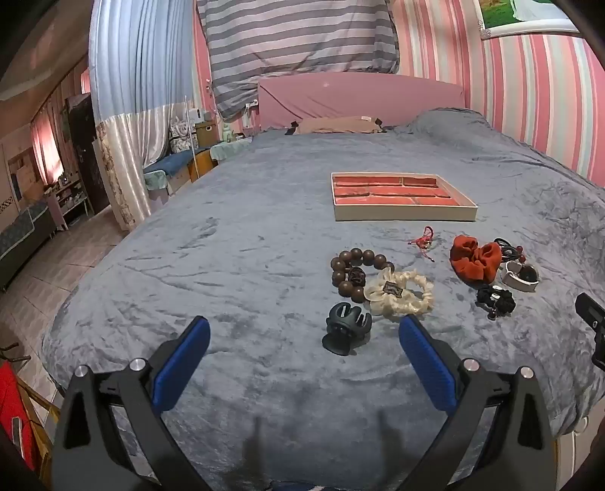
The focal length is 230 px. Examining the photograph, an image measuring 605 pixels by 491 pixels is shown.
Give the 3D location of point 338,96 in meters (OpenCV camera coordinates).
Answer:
(0.312, -1.338, 1.724)

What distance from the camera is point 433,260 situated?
329 mm

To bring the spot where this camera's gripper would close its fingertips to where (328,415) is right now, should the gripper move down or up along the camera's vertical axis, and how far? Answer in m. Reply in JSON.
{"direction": "down", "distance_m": 0.115}

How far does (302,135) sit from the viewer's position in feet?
4.97

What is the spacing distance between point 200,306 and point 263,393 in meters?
0.16

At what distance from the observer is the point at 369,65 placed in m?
1.56

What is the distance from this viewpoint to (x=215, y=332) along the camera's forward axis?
0.25 metres

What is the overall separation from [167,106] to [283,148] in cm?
142.7

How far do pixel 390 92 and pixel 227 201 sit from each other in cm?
189.3

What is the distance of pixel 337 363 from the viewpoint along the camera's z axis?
0.705 feet

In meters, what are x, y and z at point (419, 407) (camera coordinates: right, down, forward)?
(0.107, 0.147, 0.157)

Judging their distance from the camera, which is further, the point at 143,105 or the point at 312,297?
the point at 143,105

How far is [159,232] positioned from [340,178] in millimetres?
506

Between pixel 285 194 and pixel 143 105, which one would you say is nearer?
pixel 285 194

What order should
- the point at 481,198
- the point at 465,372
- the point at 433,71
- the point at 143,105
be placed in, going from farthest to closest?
the point at 433,71
the point at 143,105
the point at 481,198
the point at 465,372

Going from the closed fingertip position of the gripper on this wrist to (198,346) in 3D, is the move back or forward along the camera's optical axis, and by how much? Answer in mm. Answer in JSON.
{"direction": "back", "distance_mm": 40}

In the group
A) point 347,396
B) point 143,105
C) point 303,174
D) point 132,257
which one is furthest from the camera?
point 143,105

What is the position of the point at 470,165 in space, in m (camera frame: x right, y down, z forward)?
(0.738, -0.361, 0.784)

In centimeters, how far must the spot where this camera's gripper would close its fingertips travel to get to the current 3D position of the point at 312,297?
17.3

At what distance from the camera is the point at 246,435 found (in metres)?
0.15

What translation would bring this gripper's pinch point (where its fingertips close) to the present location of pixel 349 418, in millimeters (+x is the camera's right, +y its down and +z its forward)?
(41, 116, 32)

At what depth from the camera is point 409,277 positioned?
27.0 centimetres

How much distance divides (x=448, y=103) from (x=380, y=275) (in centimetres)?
223.8

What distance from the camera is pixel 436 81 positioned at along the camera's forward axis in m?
1.51

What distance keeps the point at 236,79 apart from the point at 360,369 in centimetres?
238.1

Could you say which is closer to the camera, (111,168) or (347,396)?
(347,396)

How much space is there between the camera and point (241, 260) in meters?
0.38
